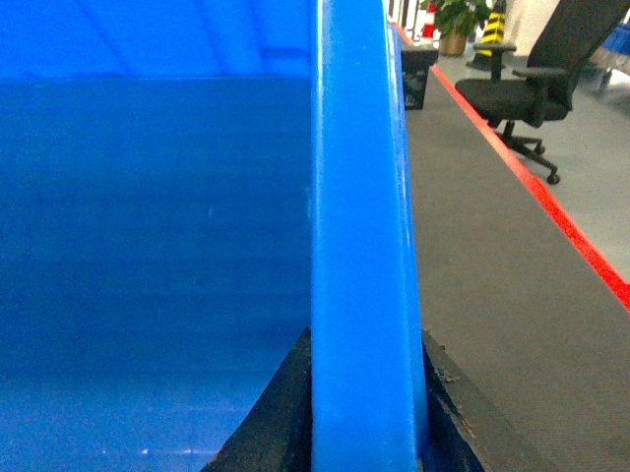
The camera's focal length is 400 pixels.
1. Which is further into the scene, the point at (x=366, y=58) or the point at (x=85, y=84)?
Out of the point at (x=366, y=58) and the point at (x=85, y=84), the one further from the camera is the point at (x=85, y=84).
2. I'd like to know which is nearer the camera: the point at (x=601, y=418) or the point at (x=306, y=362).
The point at (x=601, y=418) and the point at (x=306, y=362) differ in depth, and the closer of them is the point at (x=306, y=362).
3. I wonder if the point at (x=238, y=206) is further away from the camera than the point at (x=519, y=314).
No.
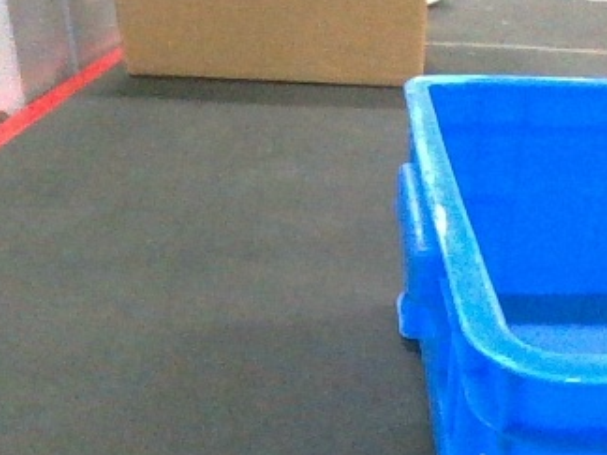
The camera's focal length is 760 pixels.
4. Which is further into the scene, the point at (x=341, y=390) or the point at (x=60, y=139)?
Out of the point at (x=341, y=390) and the point at (x=60, y=139), the one further from the camera is the point at (x=60, y=139).
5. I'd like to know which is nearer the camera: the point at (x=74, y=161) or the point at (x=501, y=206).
The point at (x=74, y=161) and the point at (x=501, y=206) differ in depth, and the closer of them is the point at (x=501, y=206).
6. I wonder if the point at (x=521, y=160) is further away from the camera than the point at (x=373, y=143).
No.
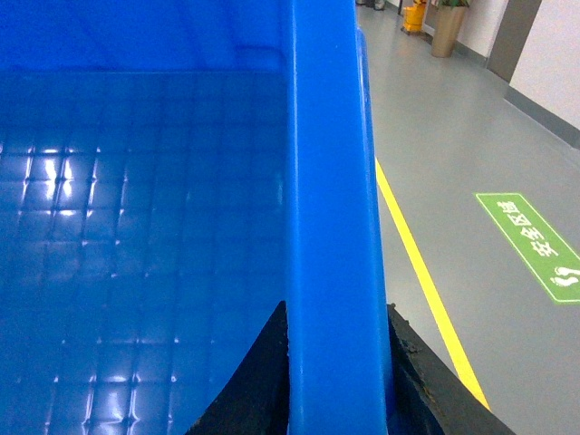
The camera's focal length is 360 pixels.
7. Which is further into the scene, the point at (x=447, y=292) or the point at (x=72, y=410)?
Out of the point at (x=447, y=292) and the point at (x=72, y=410), the one further from the camera is the point at (x=447, y=292).
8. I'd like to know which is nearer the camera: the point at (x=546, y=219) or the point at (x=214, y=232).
The point at (x=546, y=219) and the point at (x=214, y=232) differ in depth, and the closer of them is the point at (x=214, y=232).
